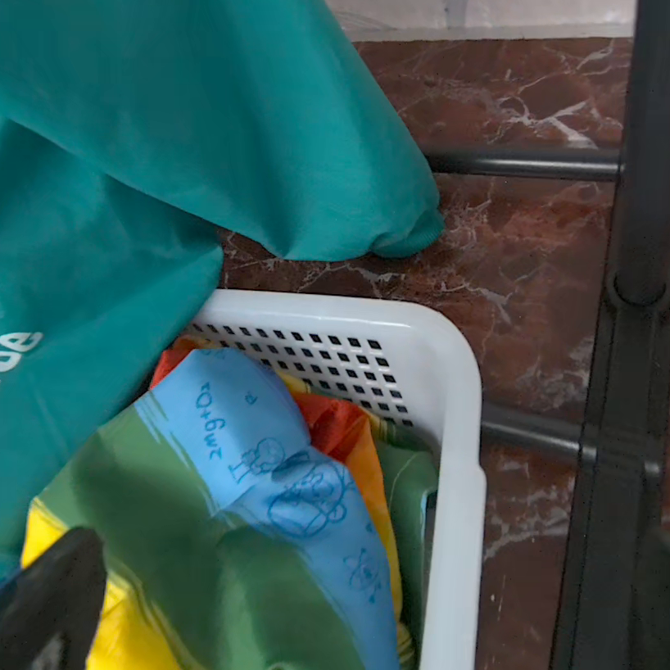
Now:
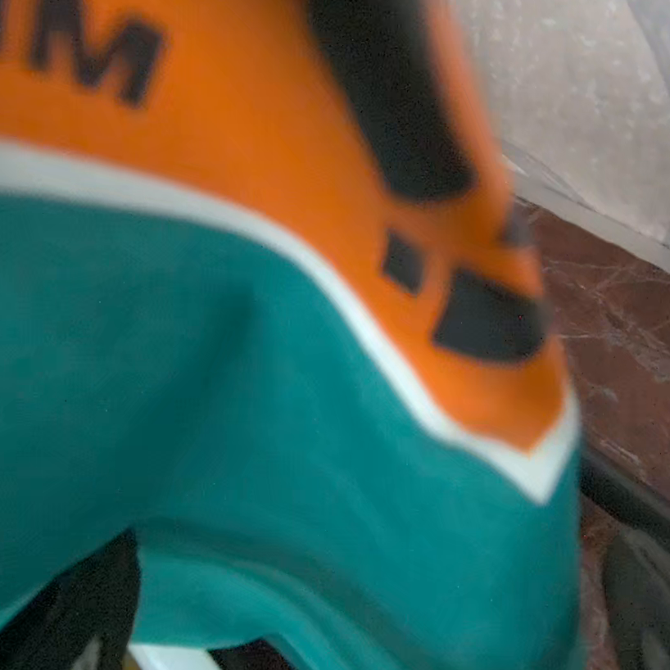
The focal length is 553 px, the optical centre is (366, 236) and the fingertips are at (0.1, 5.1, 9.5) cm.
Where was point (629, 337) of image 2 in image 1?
[441, 88]
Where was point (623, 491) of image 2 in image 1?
[457, 161]
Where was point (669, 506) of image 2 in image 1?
[485, 156]
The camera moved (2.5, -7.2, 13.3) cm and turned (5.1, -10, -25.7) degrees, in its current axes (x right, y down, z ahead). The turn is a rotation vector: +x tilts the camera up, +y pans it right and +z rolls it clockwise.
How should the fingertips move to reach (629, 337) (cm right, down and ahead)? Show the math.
Match in image 1: (441, 88)
Lens distortion: small, but non-square pixels can throw off triangulation
Estimated depth ≈ 30.7 cm
Right of the camera ≈ 14.7 cm
Down from the camera ≈ 5.2 cm
From the fingertips = (right, down, depth) − fingertips = (14.7, 5.2, 30.7) − (0.1, 5.1, 9.5) = (14.6, 0.1, 21.2) cm
Between the fingers? no
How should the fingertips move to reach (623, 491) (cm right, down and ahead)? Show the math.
Match in image 1: (457, 161)
Lens distortion: small, but non-square pixels can throw off triangulation
Estimated depth ≈ 23.6 cm
Right of the camera ≈ 11.0 cm
Down from the camera ≈ 10.2 cm
From the fingertips = (right, down, depth) − fingertips = (11.0, 10.2, 23.6) − (0.1, 5.1, 9.5) = (10.9, 5.1, 14.1) cm
Between the fingers? no
